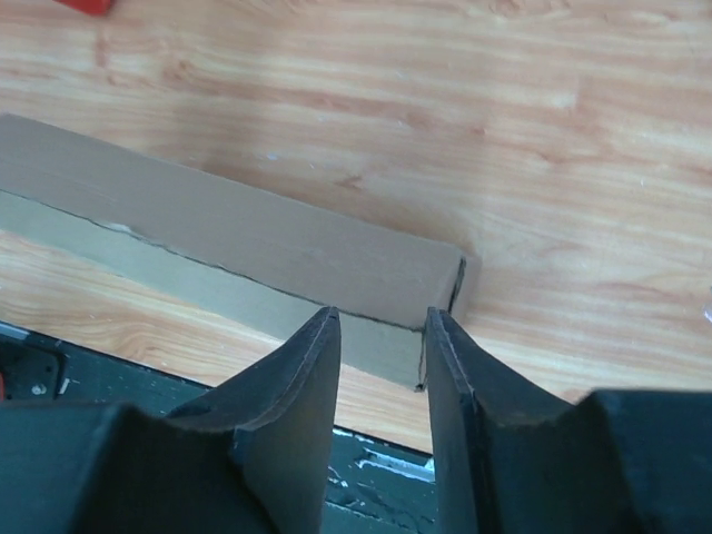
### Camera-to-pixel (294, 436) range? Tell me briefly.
Depth: 8.3 cm.

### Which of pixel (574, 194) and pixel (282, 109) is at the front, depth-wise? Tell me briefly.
Pixel (574, 194) is nearer.

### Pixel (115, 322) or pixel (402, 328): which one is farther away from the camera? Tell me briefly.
Farther: pixel (115, 322)

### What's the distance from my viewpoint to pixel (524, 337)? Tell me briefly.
Somewhere near 36.2 cm.

